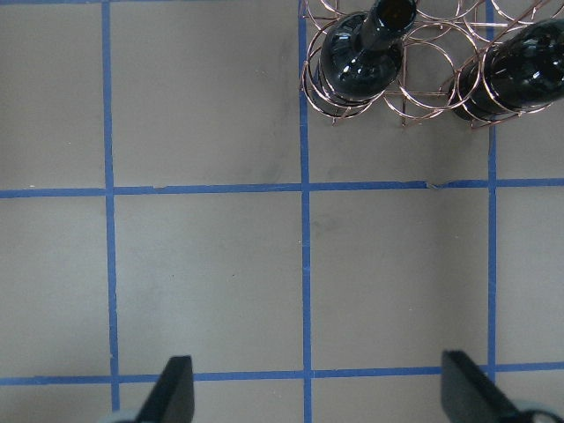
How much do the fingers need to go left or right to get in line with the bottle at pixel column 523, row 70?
Right: 20 centimetres.
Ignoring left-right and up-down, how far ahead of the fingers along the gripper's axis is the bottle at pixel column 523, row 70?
~21 centimetres.
